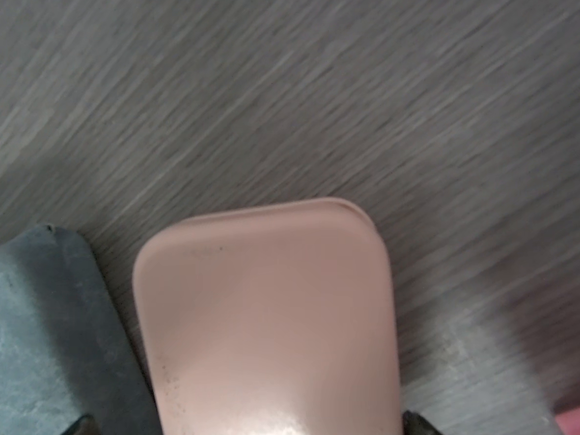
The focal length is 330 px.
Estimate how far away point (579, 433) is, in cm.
9.6
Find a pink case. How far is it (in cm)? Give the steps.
Pixel: (262, 290)
Opposite edges: (153, 382), (397, 364)
Span in the image = √((397 − 153)² + (382 − 364)²) = 245 px
Physical span ≈ 6.4 cm
Depth = focal length × physical span / span in the image = 330 × 6.4 / 245 = 8.6 cm
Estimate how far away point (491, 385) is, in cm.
10.2
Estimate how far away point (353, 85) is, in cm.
9.5
